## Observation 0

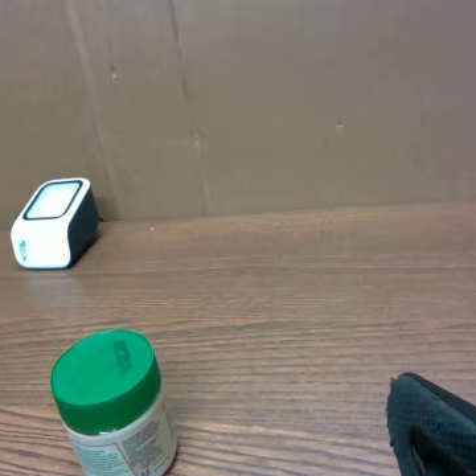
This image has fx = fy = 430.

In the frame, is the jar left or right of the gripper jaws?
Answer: left
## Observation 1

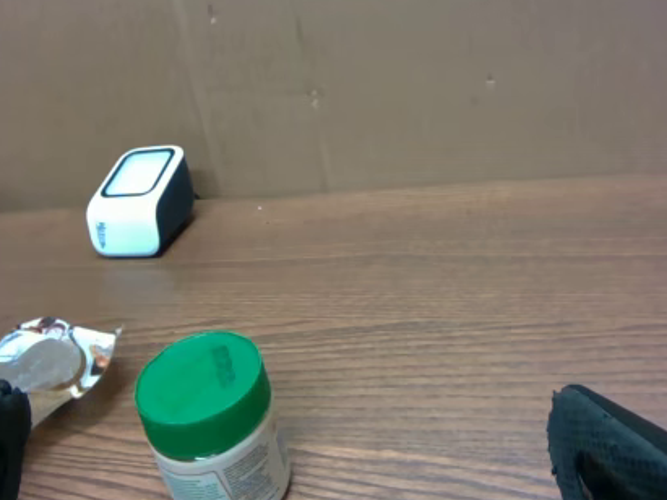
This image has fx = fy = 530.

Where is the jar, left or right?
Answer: left
